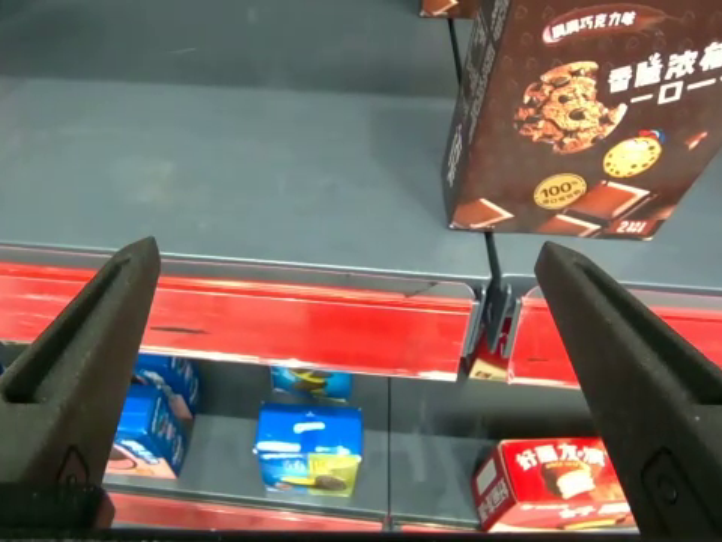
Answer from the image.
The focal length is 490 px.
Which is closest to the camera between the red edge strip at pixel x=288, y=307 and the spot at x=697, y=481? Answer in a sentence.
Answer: Between the red edge strip at pixel x=288, y=307 and the spot at x=697, y=481, the one more in the foreground is the spot at x=697, y=481.
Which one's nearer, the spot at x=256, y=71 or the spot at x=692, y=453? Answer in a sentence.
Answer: The spot at x=256, y=71 and the spot at x=692, y=453 differ in depth, and the closer of them is the spot at x=692, y=453.
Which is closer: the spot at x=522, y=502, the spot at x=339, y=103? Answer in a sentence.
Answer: Measured from the camera, the closer of the spot at x=522, y=502 and the spot at x=339, y=103 is the spot at x=339, y=103.
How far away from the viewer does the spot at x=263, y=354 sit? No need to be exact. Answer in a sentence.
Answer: The spot at x=263, y=354 lies at roughly 0.23 m from the camera.
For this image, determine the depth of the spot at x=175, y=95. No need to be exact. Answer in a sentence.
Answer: The range from the camera to the spot at x=175, y=95 is 0.29 m.
